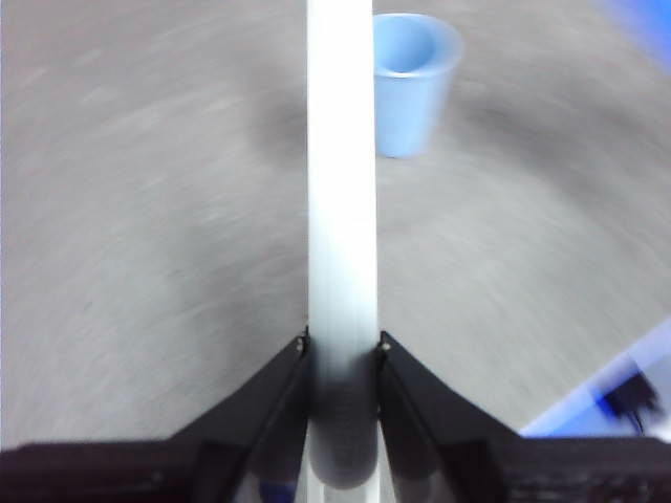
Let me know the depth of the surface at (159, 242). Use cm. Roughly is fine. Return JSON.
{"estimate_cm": 42}

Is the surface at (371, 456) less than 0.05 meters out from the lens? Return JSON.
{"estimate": false}

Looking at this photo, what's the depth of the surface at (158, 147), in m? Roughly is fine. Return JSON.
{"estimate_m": 0.48}

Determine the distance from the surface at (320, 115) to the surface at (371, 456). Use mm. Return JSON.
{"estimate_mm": 85}

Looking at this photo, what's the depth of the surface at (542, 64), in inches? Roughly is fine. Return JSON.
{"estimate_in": 21}

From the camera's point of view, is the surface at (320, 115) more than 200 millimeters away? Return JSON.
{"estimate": false}

